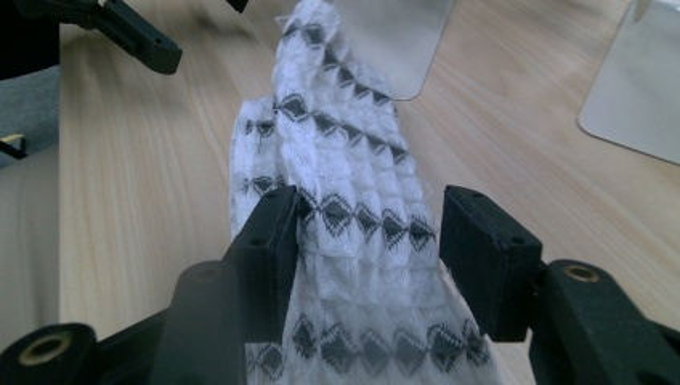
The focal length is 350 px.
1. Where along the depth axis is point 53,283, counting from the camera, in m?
The depth is 0.166 m.
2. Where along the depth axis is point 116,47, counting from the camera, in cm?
Close to 25.6 cm.
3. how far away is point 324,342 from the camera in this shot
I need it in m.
About 0.081 m from the camera.
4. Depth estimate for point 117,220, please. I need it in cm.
Looks like 16.8 cm.
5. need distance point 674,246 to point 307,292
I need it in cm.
Around 14.8 cm, point to point.
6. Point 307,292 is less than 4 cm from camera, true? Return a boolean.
false
